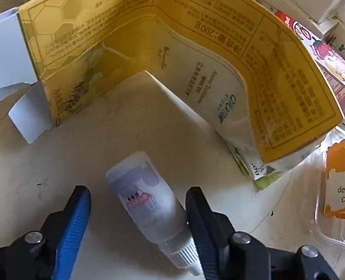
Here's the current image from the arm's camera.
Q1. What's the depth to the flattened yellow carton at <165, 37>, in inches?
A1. In camera coordinates, the flattened yellow carton at <165, 37> has a depth of 4.8 inches.

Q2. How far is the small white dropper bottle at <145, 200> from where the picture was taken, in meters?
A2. The small white dropper bottle at <145, 200> lies at roughly 0.106 meters from the camera.

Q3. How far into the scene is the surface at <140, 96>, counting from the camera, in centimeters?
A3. The surface at <140, 96> sits 15.1 centimeters from the camera.

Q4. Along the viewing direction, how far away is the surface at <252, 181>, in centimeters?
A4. Seen from the camera, the surface at <252, 181> lies at a depth of 14.9 centimeters.

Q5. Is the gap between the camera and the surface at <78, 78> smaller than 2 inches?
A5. No

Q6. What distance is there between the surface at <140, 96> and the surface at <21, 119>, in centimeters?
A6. The surface at <140, 96> and the surface at <21, 119> are 7.5 centimeters apart.

